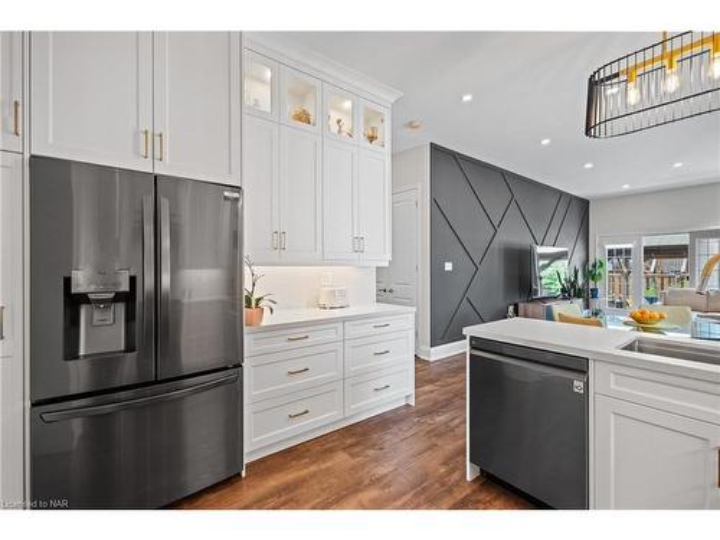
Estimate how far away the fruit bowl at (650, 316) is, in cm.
259.8
